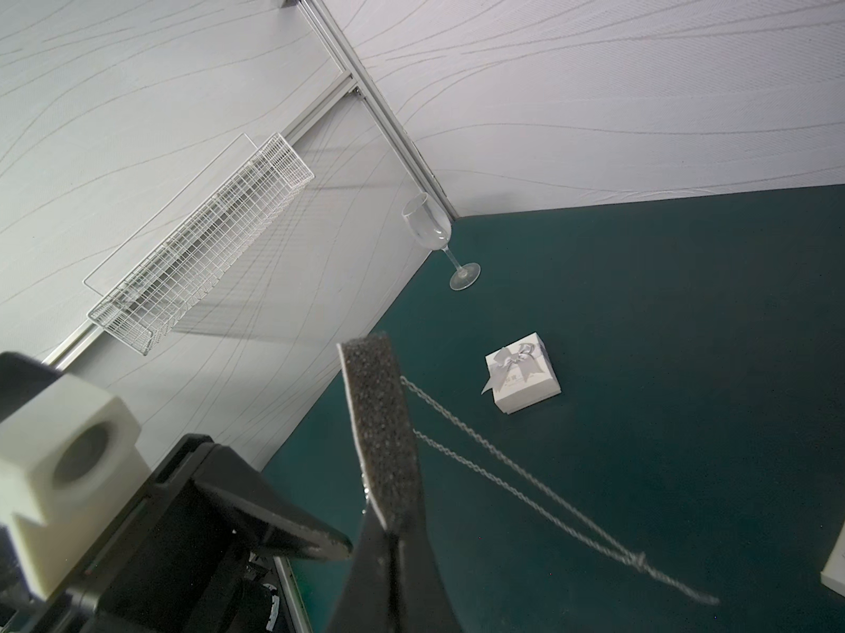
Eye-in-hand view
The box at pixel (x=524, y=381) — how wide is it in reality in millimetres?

84 mm.

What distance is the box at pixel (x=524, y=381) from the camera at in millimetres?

437 mm.

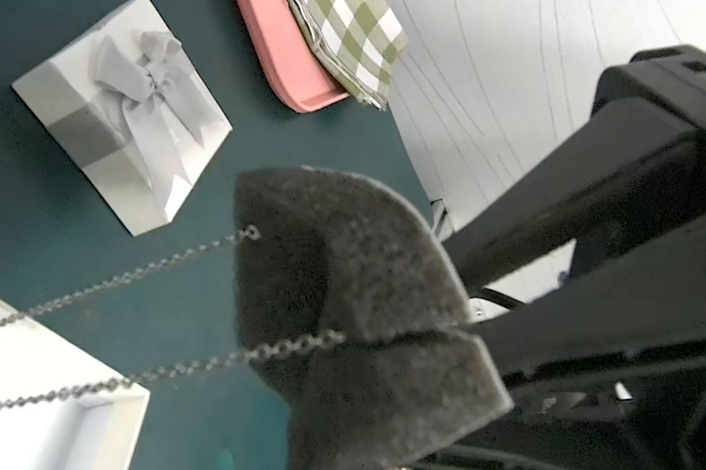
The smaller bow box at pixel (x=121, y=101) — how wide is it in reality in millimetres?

69 mm.

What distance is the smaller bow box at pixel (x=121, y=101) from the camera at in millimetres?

222 mm.

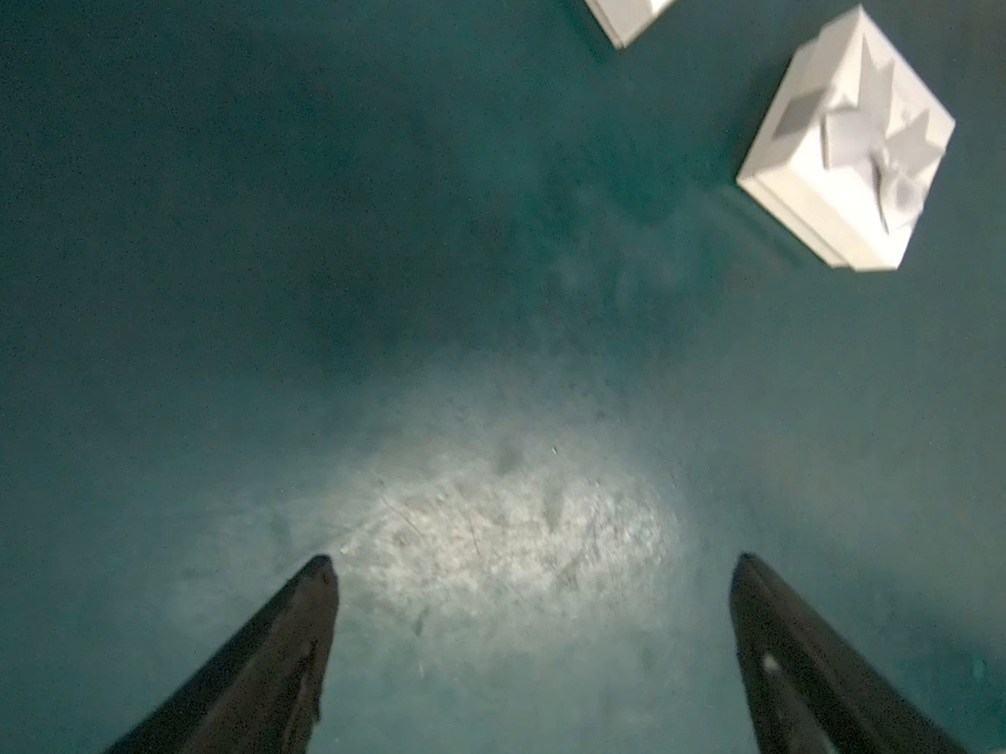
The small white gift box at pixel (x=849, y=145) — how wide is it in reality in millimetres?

79 mm.

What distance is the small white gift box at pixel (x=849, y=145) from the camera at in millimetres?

202 mm.

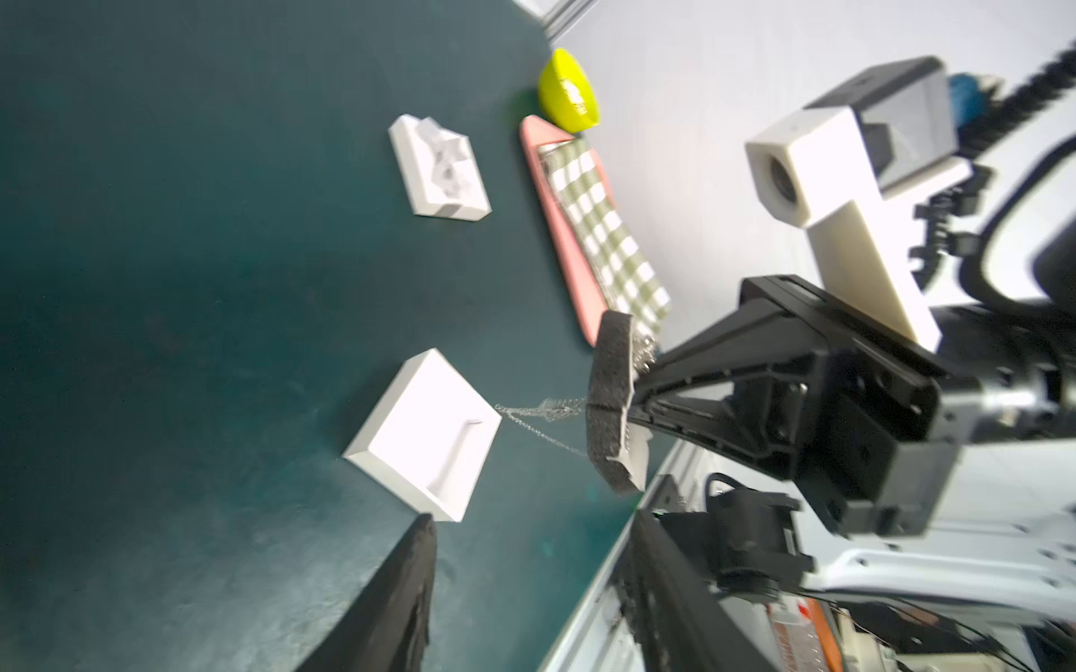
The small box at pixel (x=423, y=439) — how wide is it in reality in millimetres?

77 mm.

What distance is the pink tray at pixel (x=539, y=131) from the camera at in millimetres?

508 mm.

